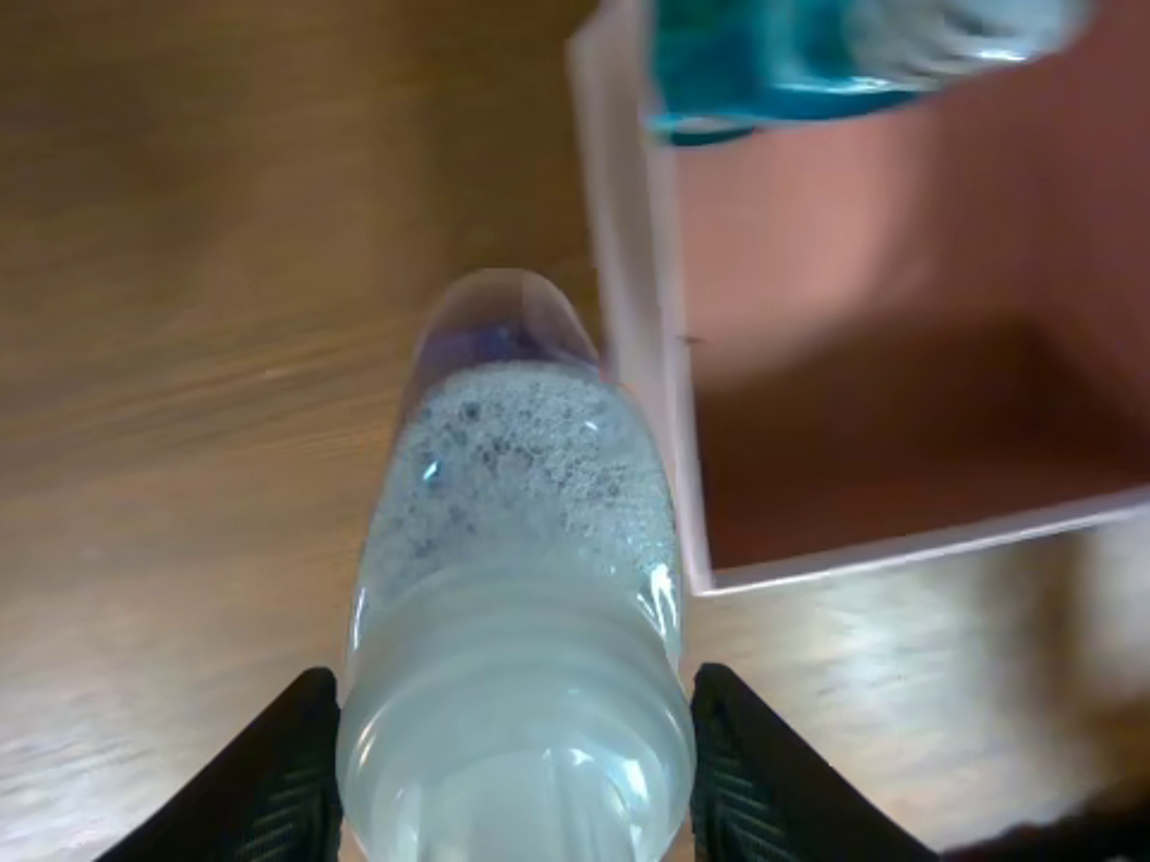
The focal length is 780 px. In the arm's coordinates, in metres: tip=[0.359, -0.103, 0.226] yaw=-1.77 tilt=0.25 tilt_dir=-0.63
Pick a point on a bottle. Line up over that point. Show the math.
Bottle: at (513, 743)
Spot straight below the gripper: (516, 707)
Gap right in the image ≈ -0.002 m
Gap up in the image ≈ 0.006 m (measured in the arm's xy plane; from this camera angle, the point appears below the landing spot)
Image right, in the arm's axes = (cos(yaw), sin(yaw)) = (cos(-1.77), sin(-1.77)) = (-0.198, -0.980)
Image up, in the arm's axes = (-sin(yaw), cos(yaw)) = (0.980, -0.198)
Move = gap right * image right + gap up * image up = -0.002 * (-0.198, -0.980) + 0.006 * (0.980, -0.198) = (0.006, 0.001) m
New position = tip + move = (0.359, -0.103) + (0.006, 0.001) = (0.365, -0.102) m
Distance to move = sqrt(0.006^2 + 0.001^2) = 0.006 m
Already lined up (within 0.02 m)? 0.006 < 0.02, so yes
